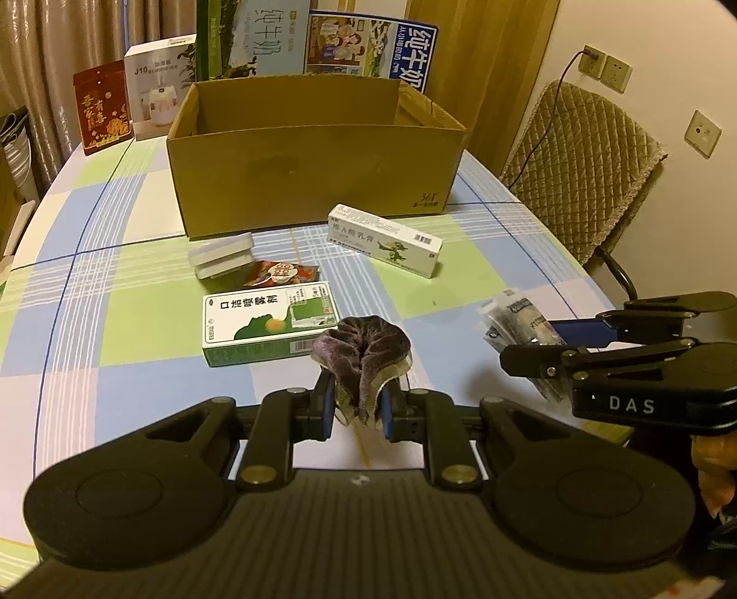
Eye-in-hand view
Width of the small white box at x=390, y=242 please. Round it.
4 cm
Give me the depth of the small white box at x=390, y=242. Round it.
36 cm
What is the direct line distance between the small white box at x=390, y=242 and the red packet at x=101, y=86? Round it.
58 cm
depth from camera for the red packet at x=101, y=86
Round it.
39 cm
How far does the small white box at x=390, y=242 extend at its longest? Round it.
12 cm
